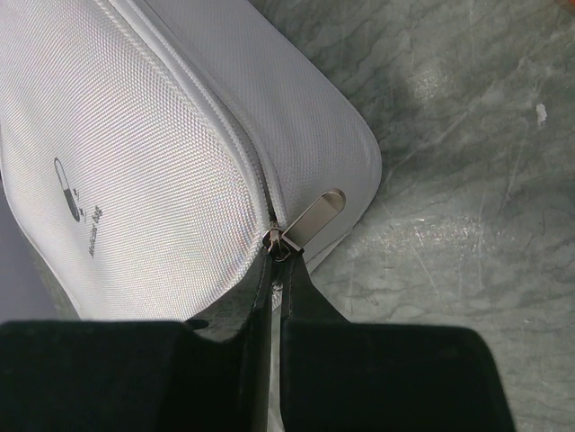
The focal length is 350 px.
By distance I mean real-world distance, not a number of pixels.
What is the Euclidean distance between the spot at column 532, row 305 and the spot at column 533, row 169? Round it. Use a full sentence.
The vector from the spot at column 532, row 305 to the spot at column 533, row 169 has a length of 7 cm.

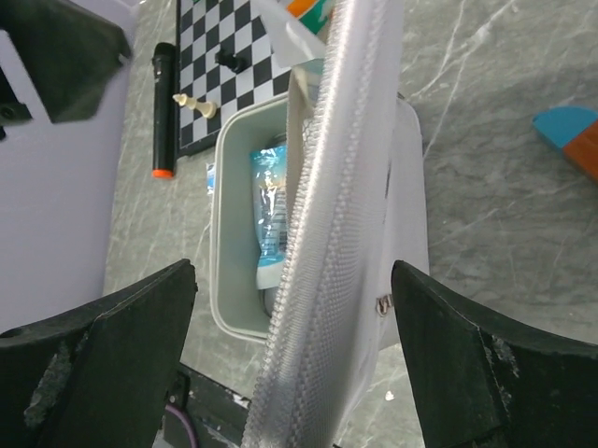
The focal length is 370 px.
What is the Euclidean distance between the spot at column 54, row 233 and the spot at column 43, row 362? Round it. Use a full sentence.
The vector from the spot at column 54, row 233 to the spot at column 43, row 362 has a length of 83 cm.

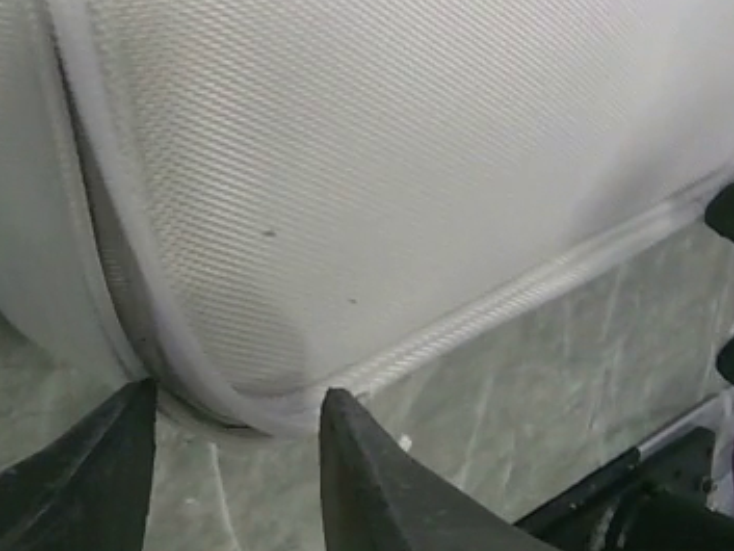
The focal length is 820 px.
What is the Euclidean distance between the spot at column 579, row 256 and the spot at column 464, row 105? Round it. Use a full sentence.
The vector from the spot at column 579, row 256 to the spot at column 464, row 105 has a length of 7 cm.

